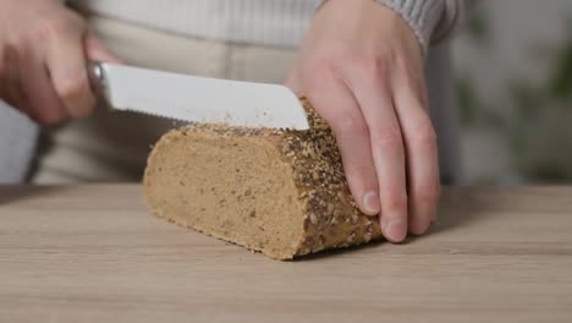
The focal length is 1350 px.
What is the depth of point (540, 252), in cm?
78.1
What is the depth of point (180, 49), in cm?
96.4
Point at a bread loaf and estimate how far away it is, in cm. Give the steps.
Pixel: (257, 187)
Endpoints: (147, 165), (377, 222)
Size in the image = √((377 - 147)² + (222 - 165)²) = 237 px
Real size ≈ 13.8 cm
Depth = focal length · real size / size in the image = 1350 · 13.8 / 237 = 78.6 cm
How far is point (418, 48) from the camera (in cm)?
85.5
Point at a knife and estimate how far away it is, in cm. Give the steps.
Pixel: (197, 97)
Endpoints: (92, 82), (304, 114)
Size in the image = √((304 - 92)² + (114 - 82)²) = 214 px
Real size ≈ 13.2 cm
Depth = focal length · real size / size in the image = 1350 · 13.2 / 214 = 83.3 cm
